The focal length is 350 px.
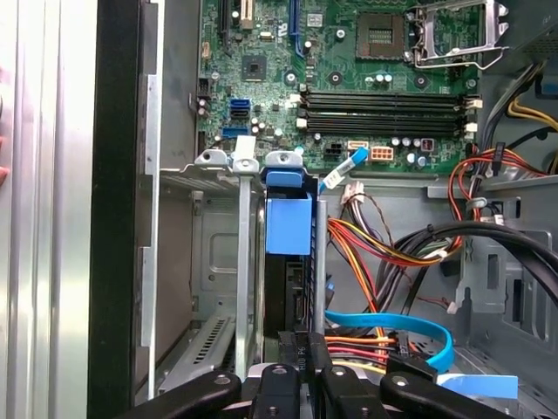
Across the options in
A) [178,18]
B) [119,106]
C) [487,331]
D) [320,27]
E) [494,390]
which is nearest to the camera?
[494,390]

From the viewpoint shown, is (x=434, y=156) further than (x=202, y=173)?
Yes

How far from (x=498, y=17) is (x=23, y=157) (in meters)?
0.436

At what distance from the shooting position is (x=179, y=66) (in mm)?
260

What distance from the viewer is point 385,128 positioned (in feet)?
0.975

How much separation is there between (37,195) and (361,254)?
1.014 feet

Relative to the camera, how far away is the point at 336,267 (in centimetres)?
31.8

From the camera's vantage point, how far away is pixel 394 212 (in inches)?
12.36

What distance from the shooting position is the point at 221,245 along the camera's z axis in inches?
12.54

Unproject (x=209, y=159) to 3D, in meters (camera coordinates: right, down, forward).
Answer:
(-0.033, -0.026, 0.162)

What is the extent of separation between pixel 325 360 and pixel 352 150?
20.9 centimetres

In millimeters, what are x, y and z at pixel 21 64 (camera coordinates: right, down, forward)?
(-244, -142, 323)

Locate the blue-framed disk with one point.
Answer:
[288,229]

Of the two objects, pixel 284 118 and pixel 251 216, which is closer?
pixel 251 216

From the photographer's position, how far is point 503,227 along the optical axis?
0.750 ft

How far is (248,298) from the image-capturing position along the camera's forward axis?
168mm

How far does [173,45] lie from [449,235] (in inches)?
9.64

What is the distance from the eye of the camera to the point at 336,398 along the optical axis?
9.5cm
